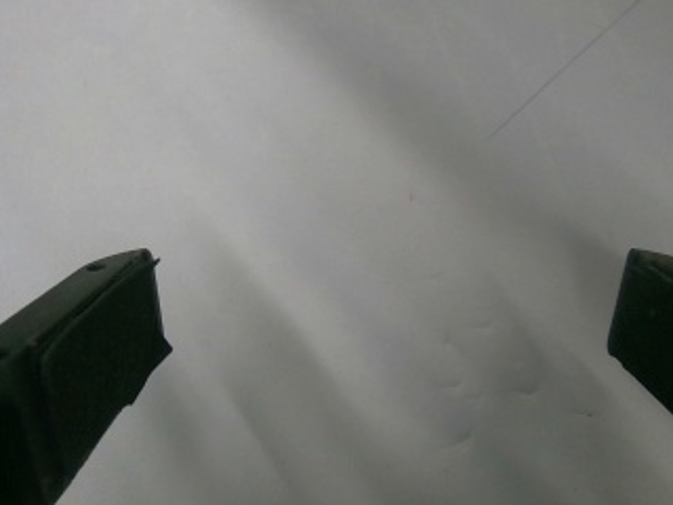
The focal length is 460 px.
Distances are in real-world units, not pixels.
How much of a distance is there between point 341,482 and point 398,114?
101 mm

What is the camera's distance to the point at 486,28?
0.465 feet

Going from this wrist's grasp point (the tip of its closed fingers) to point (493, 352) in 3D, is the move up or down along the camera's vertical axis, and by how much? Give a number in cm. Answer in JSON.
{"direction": "down", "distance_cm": 1.9}

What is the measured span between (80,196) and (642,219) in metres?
0.157

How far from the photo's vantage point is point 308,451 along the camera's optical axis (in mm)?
110

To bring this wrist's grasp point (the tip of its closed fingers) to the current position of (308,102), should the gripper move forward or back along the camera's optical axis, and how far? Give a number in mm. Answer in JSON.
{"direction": "forward", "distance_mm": 26}

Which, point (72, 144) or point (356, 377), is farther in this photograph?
point (72, 144)

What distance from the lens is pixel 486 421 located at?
10.9 cm

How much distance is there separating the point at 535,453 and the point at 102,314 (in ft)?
0.321

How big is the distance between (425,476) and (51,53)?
170 millimetres

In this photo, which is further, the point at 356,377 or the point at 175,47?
the point at 175,47

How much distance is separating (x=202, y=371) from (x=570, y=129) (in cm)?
12.2

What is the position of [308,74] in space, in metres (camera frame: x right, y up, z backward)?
(-0.009, 0.055, -0.142)

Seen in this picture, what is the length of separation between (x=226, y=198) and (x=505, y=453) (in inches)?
3.86

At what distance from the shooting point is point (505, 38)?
140 millimetres

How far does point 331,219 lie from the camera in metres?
0.127

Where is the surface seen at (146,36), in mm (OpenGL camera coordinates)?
(-62, 71, -150)

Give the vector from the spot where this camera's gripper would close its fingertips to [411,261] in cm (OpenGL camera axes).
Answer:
(0.9, 0.4, -1.0)

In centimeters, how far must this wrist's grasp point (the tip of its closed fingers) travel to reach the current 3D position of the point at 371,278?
0.9

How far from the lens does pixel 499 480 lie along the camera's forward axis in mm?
105

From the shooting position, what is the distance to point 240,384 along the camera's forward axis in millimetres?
116

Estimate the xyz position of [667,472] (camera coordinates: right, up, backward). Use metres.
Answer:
(0.076, -0.051, -0.103)

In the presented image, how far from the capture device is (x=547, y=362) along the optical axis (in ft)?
0.367

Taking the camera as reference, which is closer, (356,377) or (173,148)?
(356,377)

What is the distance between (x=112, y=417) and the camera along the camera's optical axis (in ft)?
0.247
